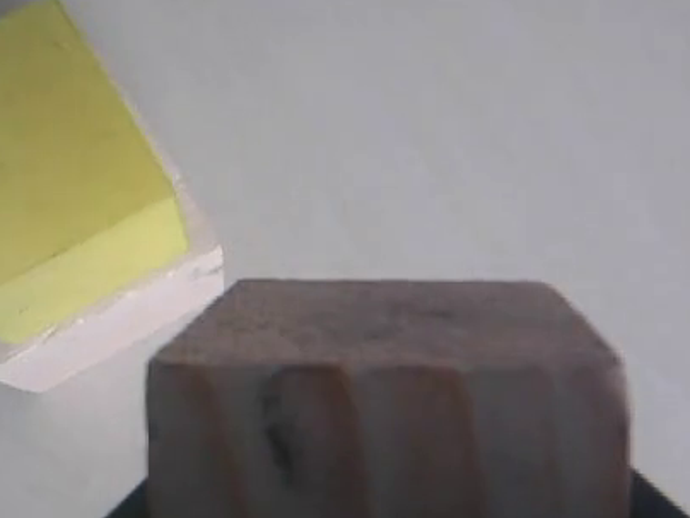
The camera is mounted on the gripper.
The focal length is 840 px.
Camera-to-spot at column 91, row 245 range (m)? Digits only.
0.214
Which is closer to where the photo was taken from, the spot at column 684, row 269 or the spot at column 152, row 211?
spot at column 152, row 211
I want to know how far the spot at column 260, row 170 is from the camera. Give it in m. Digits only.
0.365
